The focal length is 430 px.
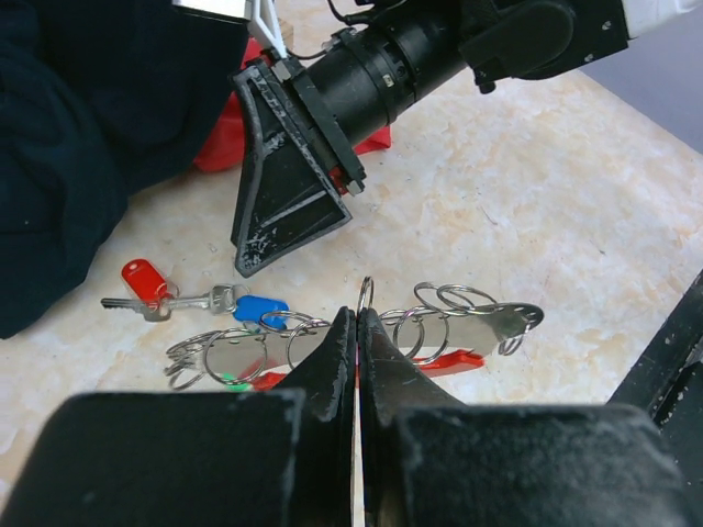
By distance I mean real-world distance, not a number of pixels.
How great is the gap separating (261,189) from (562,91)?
528 mm

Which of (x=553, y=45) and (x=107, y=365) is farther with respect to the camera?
(x=107, y=365)

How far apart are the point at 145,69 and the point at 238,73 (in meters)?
0.130

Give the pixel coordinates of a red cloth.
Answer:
(225, 125)

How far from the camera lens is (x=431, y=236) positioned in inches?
16.31

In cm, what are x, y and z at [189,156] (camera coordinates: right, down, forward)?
(-13.5, -8.7, 34.4)

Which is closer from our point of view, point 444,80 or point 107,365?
point 444,80

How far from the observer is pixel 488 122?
526 millimetres

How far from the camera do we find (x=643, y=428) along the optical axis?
33 mm

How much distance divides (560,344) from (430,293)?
0.124 m

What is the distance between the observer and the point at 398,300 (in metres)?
0.371

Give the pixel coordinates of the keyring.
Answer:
(483, 325)

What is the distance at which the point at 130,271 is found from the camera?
0.335m

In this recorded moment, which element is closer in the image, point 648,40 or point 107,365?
point 107,365

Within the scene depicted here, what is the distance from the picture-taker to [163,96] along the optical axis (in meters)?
0.311

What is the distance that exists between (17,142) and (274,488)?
0.338 metres

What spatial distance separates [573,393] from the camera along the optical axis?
1.161 ft

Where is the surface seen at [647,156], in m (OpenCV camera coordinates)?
(0.376, -0.139, 0.549)

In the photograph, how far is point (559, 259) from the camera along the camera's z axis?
16.88 inches
